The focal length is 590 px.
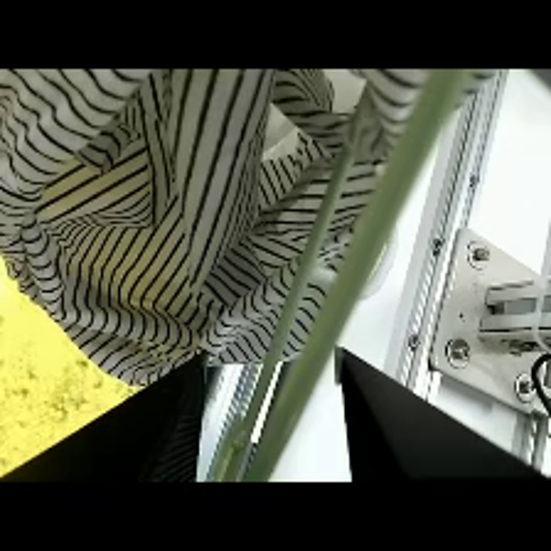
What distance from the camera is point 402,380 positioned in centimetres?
36.6

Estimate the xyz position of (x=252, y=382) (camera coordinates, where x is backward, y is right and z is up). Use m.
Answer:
(-0.321, -0.003, -0.053)

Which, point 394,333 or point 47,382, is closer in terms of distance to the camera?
point 47,382

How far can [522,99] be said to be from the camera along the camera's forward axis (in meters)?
0.462

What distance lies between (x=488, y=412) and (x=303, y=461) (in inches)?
6.12

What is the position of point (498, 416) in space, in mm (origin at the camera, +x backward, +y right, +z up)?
(-414, 168, -93)

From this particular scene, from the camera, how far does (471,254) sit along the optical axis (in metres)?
0.394

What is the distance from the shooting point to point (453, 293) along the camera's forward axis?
0.382 m

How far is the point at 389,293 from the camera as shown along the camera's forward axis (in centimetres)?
37.8

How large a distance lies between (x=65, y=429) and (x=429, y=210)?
0.271 meters

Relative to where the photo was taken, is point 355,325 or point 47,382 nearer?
point 47,382

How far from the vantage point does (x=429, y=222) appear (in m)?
0.401

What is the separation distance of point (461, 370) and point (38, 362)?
0.252 metres

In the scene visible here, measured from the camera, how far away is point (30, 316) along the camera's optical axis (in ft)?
0.872

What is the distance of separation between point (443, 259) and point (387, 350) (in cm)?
7.4

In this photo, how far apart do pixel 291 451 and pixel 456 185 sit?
0.716ft

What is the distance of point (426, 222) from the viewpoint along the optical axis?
400mm

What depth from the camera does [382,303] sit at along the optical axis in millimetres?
373

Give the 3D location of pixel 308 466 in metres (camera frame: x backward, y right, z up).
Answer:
(-0.331, 0.029, -0.102)

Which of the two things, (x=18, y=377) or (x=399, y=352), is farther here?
(x=399, y=352)

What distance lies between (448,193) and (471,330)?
98 millimetres
